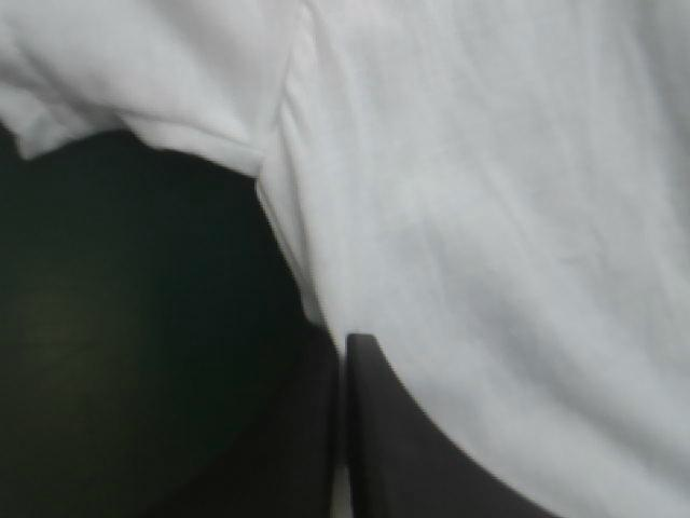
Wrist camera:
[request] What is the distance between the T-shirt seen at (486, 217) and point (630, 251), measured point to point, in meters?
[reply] 0.041 meters
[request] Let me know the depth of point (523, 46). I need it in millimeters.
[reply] 143 millimeters
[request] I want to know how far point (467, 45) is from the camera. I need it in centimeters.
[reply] 14.1 centimeters
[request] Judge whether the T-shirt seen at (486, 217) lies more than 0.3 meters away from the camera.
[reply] no
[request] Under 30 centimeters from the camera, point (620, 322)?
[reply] yes
